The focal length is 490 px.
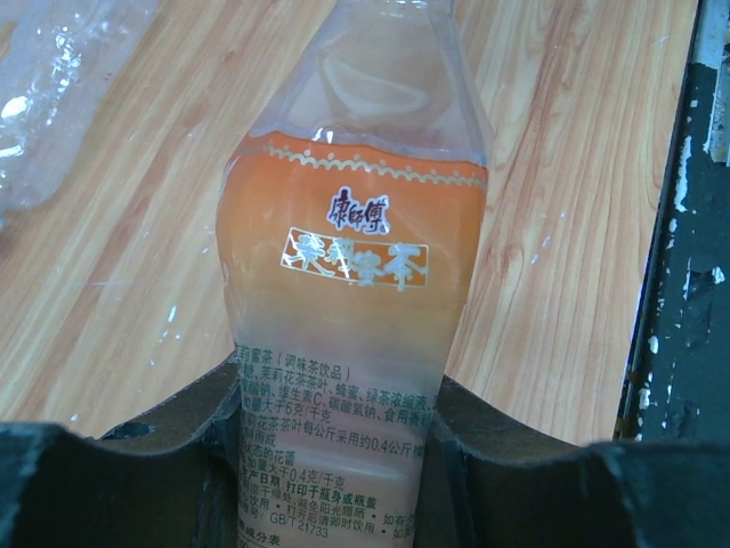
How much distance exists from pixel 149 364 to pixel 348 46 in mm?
202

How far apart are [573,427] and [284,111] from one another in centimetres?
17.9

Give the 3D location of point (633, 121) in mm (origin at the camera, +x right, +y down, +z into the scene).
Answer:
(135, -77, 256)

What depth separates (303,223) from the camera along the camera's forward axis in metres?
0.08

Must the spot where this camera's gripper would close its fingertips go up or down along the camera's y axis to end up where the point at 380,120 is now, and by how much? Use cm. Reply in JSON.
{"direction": "up", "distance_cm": 4.5}

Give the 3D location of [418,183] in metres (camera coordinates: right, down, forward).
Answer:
(0.008, -0.014, 0.080)

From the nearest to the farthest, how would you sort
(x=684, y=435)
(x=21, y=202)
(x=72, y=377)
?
(x=684, y=435), (x=72, y=377), (x=21, y=202)

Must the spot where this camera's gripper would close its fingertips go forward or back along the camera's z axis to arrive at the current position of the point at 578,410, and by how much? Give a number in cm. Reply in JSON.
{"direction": "forward", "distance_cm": 5.9}

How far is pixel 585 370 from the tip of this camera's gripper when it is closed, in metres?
0.12

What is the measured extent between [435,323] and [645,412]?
16.9 centimetres

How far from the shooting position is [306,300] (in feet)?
0.26

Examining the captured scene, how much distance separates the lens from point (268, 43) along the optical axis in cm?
31.6

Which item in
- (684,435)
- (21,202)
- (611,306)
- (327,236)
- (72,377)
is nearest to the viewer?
(327,236)

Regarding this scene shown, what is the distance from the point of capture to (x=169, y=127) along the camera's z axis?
0.989ft

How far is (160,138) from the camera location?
0.982 ft

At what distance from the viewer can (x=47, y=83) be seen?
263 mm

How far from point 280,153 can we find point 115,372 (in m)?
0.21

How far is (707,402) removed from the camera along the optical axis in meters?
0.20

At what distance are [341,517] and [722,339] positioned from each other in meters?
0.20

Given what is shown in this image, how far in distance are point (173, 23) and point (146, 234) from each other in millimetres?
168

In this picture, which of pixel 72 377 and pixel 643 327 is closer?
pixel 643 327

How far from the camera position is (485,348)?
22.2 centimetres

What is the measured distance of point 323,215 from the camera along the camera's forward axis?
0.08m

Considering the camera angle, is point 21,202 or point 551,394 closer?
point 551,394

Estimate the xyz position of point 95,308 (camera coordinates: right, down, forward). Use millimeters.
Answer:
(-147, 19, 259)

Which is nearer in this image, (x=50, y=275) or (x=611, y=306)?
(x=611, y=306)

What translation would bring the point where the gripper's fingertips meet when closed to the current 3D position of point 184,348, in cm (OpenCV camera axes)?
(-8.0, 1.9, 9.4)
